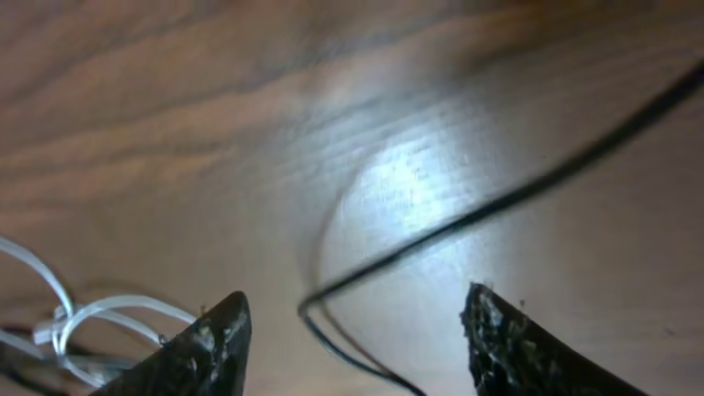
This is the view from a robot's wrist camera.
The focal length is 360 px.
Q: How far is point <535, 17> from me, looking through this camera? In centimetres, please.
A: ~10.2 cm
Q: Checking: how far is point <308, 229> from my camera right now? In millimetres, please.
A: ~163 mm
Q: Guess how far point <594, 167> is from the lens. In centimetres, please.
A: ~12.7 cm
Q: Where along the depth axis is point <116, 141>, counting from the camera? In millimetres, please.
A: ~148 mm
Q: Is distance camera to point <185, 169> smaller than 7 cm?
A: no
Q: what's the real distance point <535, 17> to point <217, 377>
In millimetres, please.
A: ~129 mm
